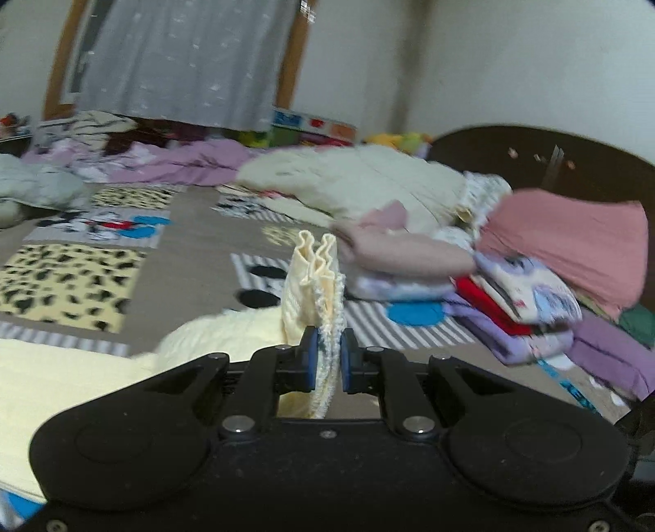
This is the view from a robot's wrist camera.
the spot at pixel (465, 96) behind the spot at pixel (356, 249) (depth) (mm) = 839
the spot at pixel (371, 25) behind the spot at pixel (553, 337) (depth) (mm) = 1068
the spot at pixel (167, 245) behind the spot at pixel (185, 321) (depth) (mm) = 196
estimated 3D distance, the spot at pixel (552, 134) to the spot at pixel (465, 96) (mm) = 596
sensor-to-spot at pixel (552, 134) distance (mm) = 858
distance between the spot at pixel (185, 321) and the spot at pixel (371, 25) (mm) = 1999
